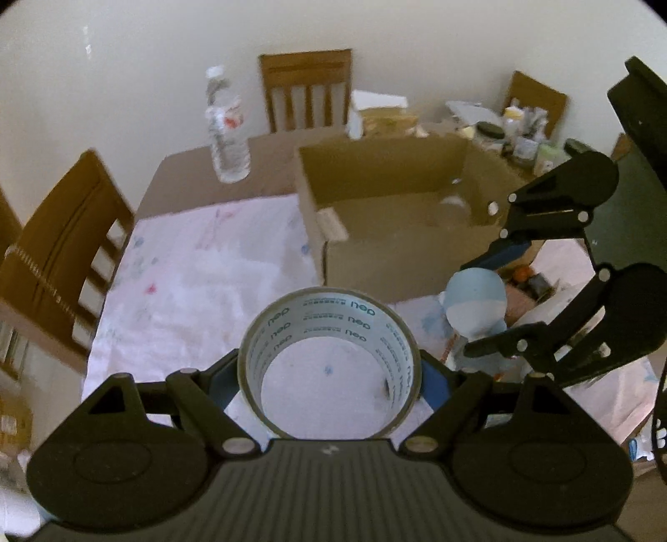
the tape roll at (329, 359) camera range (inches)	12
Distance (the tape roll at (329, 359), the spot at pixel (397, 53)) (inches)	54
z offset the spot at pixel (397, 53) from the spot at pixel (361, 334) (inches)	36
